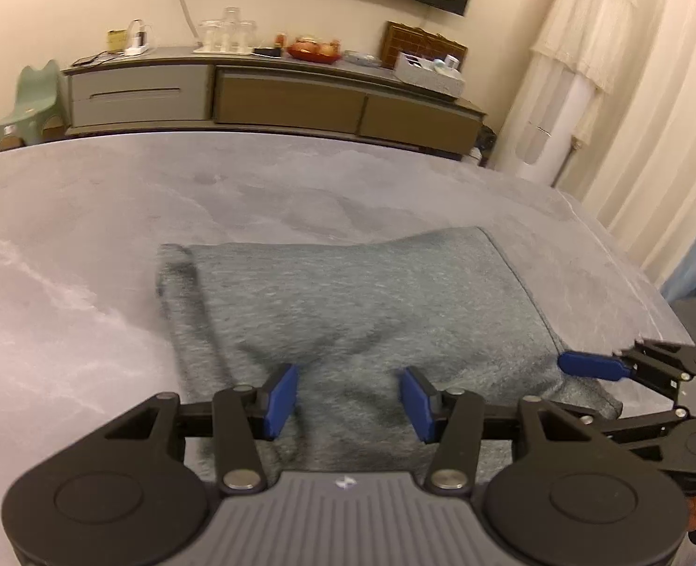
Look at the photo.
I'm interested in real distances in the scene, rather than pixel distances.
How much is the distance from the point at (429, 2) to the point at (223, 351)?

1771 millimeters

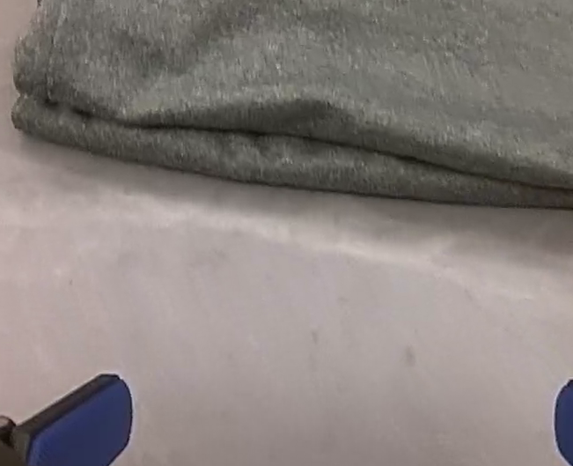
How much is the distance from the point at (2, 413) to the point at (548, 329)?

169 millimeters

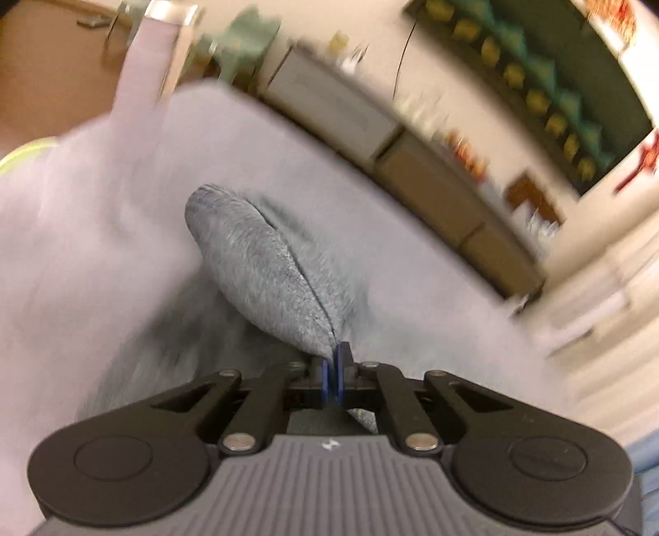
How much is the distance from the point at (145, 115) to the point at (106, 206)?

99 millimeters

